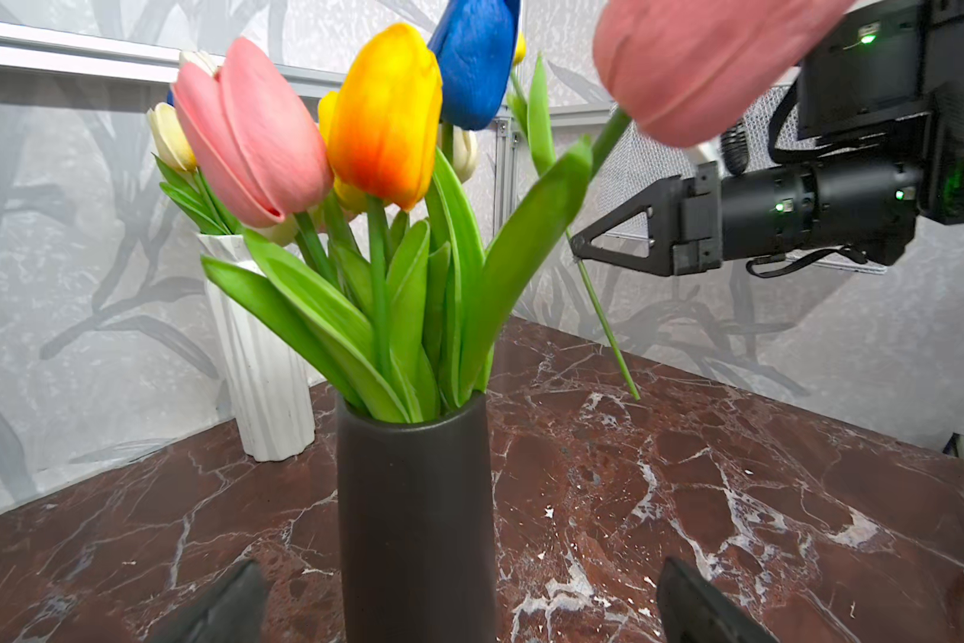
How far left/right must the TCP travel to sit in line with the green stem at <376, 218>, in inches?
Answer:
Maybe 1.0in left.
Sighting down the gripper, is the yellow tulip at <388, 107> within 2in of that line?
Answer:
no
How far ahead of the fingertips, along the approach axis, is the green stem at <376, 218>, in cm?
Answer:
I'd say 7.8cm.
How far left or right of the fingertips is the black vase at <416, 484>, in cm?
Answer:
1.6cm left, roughly.
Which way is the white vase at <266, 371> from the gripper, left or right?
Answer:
That's left.
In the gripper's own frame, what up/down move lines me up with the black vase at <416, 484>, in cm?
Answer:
It's 3.2cm down in the gripper's frame.
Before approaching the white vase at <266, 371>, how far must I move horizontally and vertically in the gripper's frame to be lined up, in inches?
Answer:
You'd move 7.9in left and 4.6in down.
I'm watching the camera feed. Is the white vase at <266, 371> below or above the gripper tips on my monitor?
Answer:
In the image, the white vase at <266, 371> is above the gripper tips.
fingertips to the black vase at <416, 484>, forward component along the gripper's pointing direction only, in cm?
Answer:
Estimated 6.4cm.
